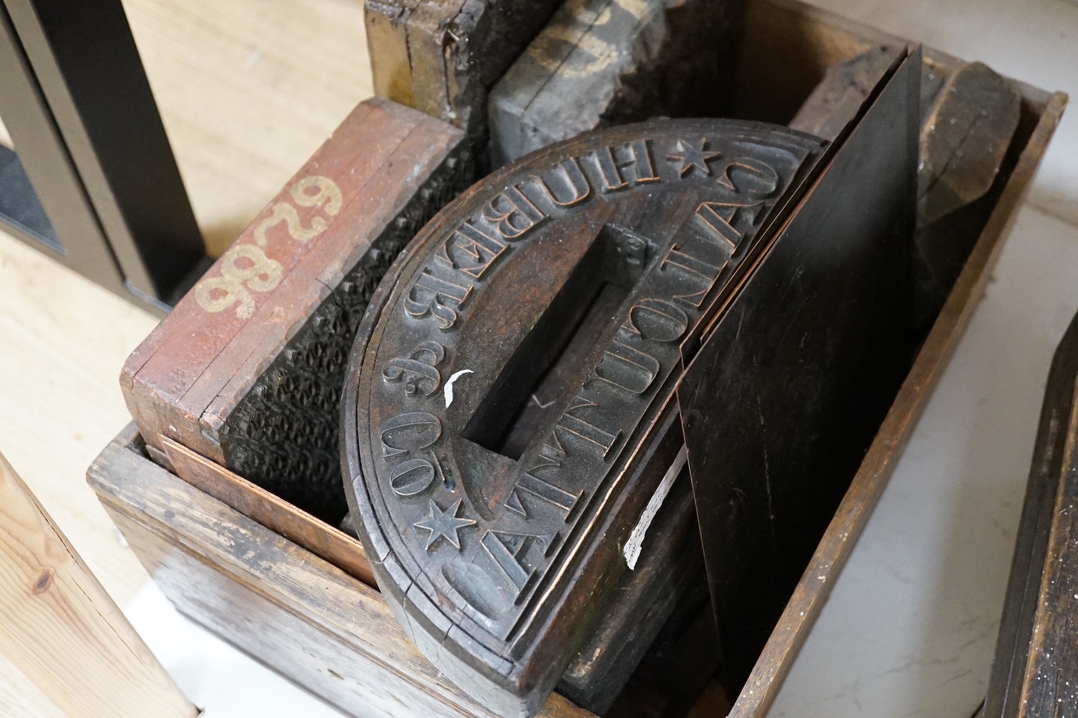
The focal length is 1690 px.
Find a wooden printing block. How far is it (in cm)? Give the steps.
Location: (292, 309)
Opposite edges: (166, 464), (415, 112)
Span in the image = sqrt((415 - 166)^2 + (464 - 112)^2) = 431 px
True span: about 21.0 cm
Depth = focal length * true span / span in the image = 1690 * 21.0 / 431 = 82.3 cm
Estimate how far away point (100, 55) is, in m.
0.873
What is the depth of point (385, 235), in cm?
84.1
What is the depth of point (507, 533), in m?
0.716
